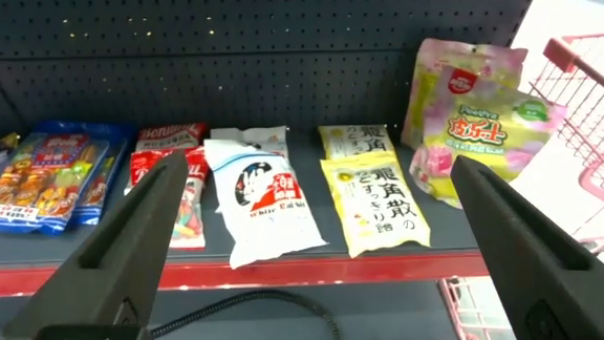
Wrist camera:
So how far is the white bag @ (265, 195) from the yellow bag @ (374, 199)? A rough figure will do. 16 cm
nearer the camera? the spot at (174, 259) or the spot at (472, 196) The spot at (472, 196)
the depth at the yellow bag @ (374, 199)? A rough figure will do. 51 cm
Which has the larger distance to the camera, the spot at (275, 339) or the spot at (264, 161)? The spot at (275, 339)
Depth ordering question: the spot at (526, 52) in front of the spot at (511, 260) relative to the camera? No
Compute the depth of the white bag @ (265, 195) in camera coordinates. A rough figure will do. 48 cm
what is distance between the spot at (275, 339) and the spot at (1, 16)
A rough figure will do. 73 cm
